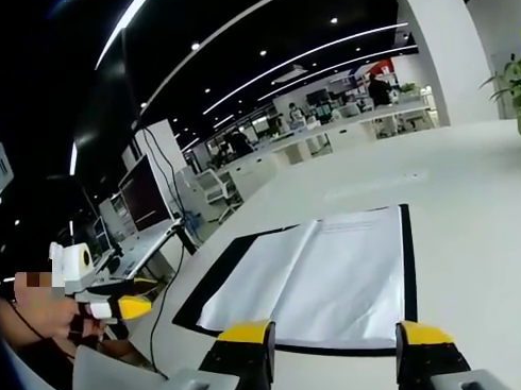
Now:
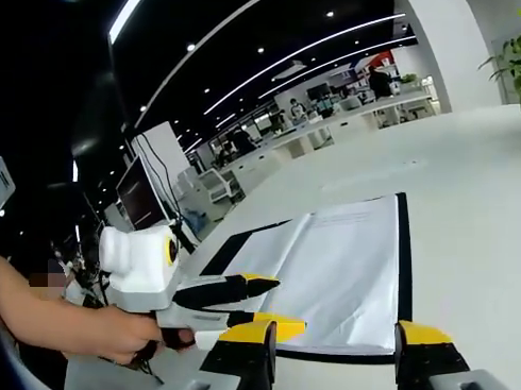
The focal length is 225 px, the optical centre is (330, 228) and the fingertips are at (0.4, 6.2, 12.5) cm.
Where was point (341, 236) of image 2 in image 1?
[349, 242]
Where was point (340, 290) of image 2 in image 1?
[352, 291]
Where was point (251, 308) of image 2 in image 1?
[264, 308]
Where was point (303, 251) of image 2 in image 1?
[313, 255]
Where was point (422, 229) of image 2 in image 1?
[424, 238]
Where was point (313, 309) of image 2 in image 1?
[327, 308]
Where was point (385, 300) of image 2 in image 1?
[393, 300]
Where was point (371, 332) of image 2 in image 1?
[384, 327]
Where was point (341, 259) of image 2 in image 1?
[351, 263]
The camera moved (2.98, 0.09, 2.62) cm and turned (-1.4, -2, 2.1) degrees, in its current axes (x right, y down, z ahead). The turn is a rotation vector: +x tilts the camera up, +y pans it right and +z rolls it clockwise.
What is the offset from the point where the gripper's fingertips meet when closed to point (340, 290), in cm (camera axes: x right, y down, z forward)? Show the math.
Match in image 1: (352, 291)
Lens distortion: small
Without the rotation = (352, 291) rotated by (1.4, 2, -2.1) degrees = (362, 284)
Disparity in x = 362 − 340 = 22 px
Pixels from centre = 362 − 330 = 32 px
Depth = (focal length × move right − pixels from centre × move ahead) / disparity = (225 × 2.98 − 32 × 2.62) / 22 = (670.5 − 83.84) / 22 = 586.66 / 22 = 26.7 cm
Right of the camera ≈ 1.3 cm
Down from the camera ≈ 7.6 cm
From the fingertips = (right, down, depth) − fingertips = (1.3, 7.6, 26.7) − (0.4, 6.2, 12.5) = (0.9, 1.4, 14.2) cm
Between the fingers? no
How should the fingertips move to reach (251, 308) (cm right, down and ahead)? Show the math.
Match in image 1: (264, 308)
Lens distortion: too large to triangulate
Depth by eye ≈ 29.6 cm
Right of the camera ≈ -11.3 cm
Down from the camera ≈ 11.7 cm
From the fingertips = (right, down, depth) − fingertips = (-11.3, 11.7, 29.6) − (0.4, 6.2, 12.5) = (-11.7, 5.5, 17.1) cm
Between the fingers? no
